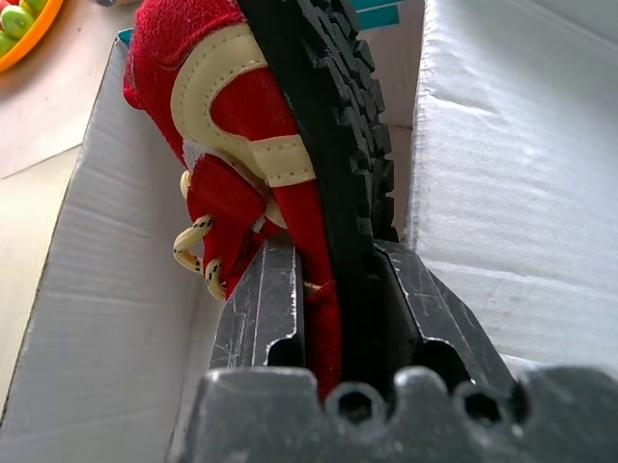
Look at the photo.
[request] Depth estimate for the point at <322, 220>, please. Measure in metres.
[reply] 0.080
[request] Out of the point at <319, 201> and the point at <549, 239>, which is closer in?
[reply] point at <319, 201>
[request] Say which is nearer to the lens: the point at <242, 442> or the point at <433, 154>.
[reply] point at <242, 442>
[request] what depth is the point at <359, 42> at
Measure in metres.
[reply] 0.106
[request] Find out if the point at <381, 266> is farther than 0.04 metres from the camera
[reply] Yes
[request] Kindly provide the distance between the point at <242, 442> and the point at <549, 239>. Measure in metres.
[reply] 0.105
